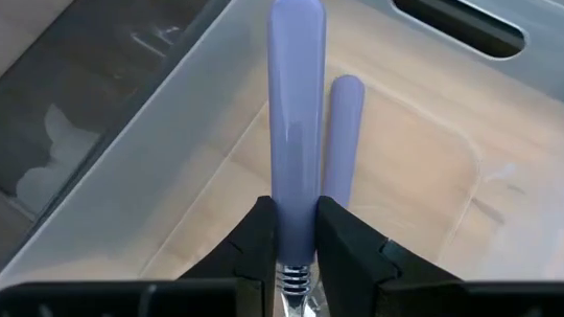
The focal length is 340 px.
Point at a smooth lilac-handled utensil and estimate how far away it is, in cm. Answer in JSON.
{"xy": [297, 20], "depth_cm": 9.2}
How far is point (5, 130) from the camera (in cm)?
19.0
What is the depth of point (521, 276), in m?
0.161
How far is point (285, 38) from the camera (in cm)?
9.3
